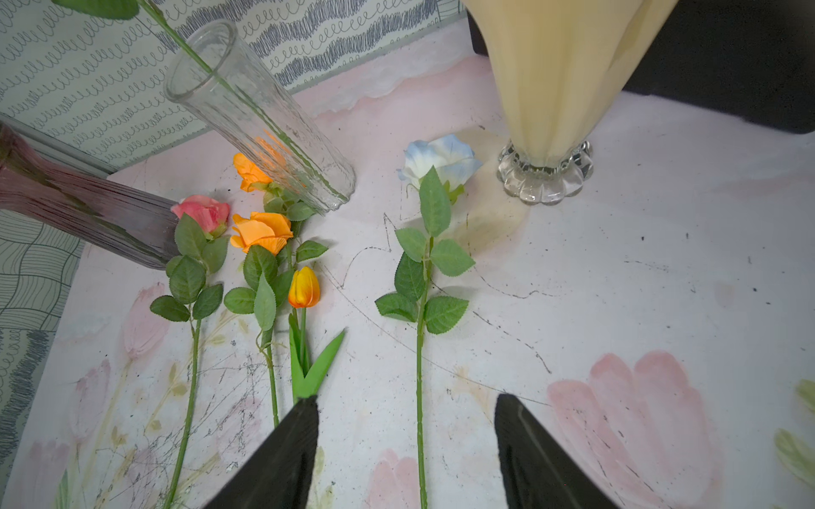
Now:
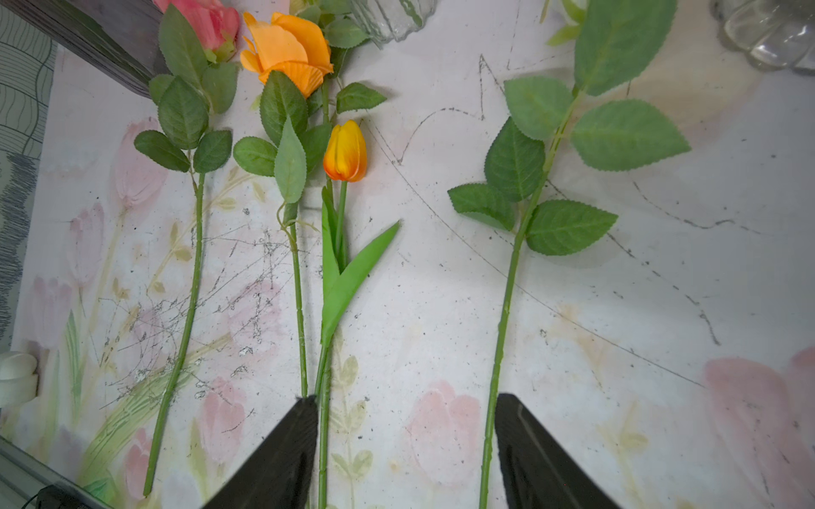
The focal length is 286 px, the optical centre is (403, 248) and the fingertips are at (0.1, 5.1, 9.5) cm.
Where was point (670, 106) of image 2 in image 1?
[489, 229]
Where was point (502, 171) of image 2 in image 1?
[404, 283]
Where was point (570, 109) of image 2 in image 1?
[427, 244]
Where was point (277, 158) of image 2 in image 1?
[256, 299]
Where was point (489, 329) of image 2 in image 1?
[414, 397]
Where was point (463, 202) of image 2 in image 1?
[384, 307]
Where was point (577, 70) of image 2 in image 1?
[425, 224]
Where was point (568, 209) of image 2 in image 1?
[442, 301]
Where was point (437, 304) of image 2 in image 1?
[377, 386]
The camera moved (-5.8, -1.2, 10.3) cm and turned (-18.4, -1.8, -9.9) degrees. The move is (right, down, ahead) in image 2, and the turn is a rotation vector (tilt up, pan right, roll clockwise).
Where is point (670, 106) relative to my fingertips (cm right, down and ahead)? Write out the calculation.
Match in image 1: (489, 229)
Lens distortion: small
Without the rotation = (489, 229) rotated by (18.4, 1.8, 9.9) degrees = (516, 149)
Disparity in x = 516 - 670 = -154 px
Pixels from centre = 516 - 403 = 113 px
Depth = (focal length * move right - pixels from centre * move ahead) / disparity = (286 * (-5.8) - 113 * 10.3) / (-154) = (-1658.8 - 1163.9) / (-154) = -2822.7 / (-154) = 18.3 cm
Right of the camera ≈ 17.2 cm
Down from the camera ≈ -8.5 cm
Offset = (right, down, depth) - fingertips = (17.2, -8.5, 18.3) - (0.1, 5.1, 9.5) = (17.1, -13.6, 8.8) cm
Between the fingers? no
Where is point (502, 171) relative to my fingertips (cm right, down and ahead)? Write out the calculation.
Match in image 1: (404, 283)
Lens distortion: small
Without the rotation = (404, 283) rotated by (18.4, 1.8, 9.9) degrees = (415, 191)
Disparity in x = 415 - 502 = -87 px
Pixels from centre = 415 - 403 = 12 px
Depth = (focal length * move right - pixels from centre * move ahead) / disparity = (286 * (-5.8) - 12 * 10.3) / (-87) = (-1658.8 - 123.6) / (-87) = -1782.4 / (-87) = 20.5 cm
Right of the camera ≈ 7.1 cm
Down from the camera ≈ -5.2 cm
Offset = (right, down, depth) - fingertips = (7.1, -5.2, 20.5) - (0.1, 5.1, 9.5) = (7.0, -10.3, 11.0) cm
Between the fingers? no
